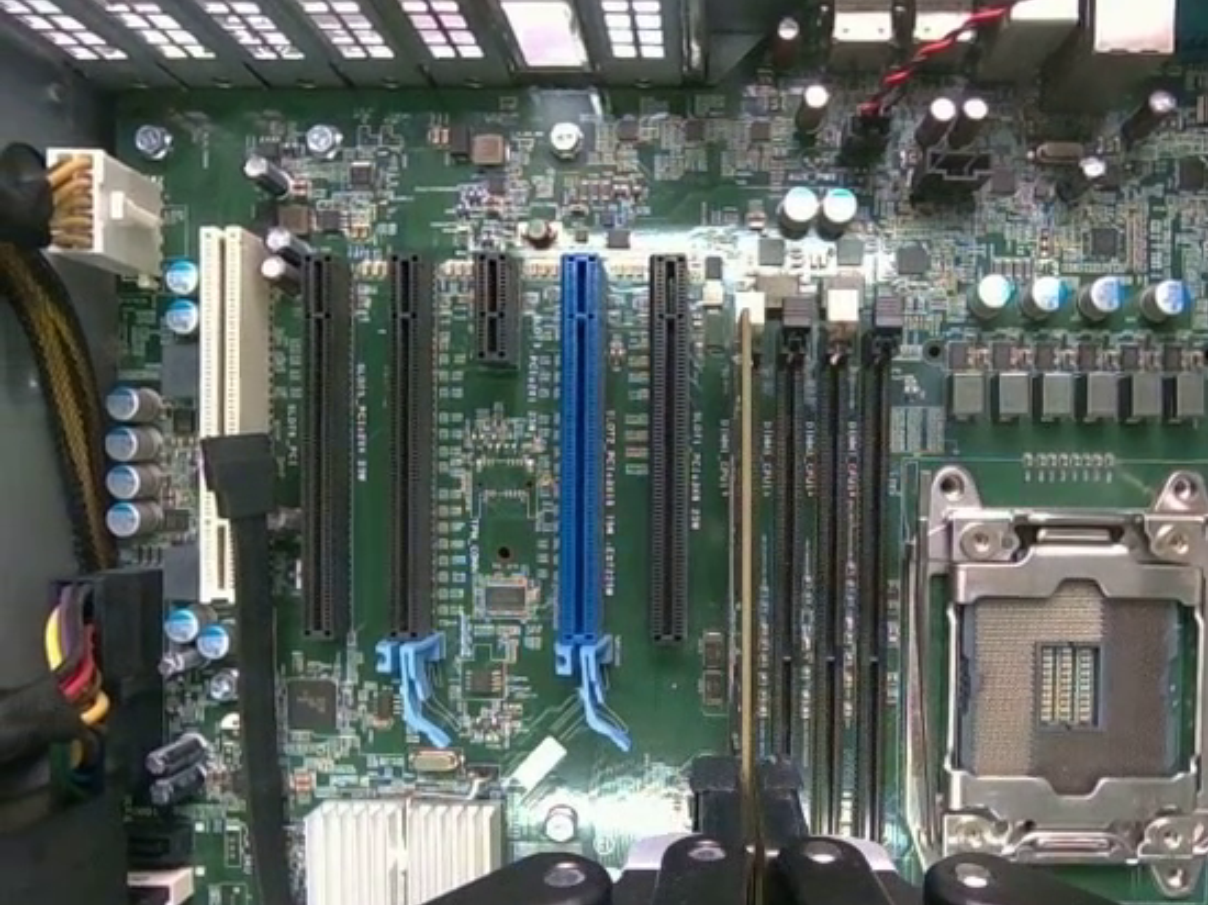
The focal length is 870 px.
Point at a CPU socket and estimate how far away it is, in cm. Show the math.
Pixel: (1086, 613)
Endpoints: (1072, 509), (1075, 861)
Size in the image = √((1075 − 1072)² + (861 − 509)²) = 352 px
Physical size ≈ 8.4 cm
Depth = focal length × physical size ÷ size in the image = 870 × 8.4 ÷ 352 = 20.8 cm
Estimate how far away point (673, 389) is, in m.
0.205
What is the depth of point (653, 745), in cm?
20.9
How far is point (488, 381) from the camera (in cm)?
20.9
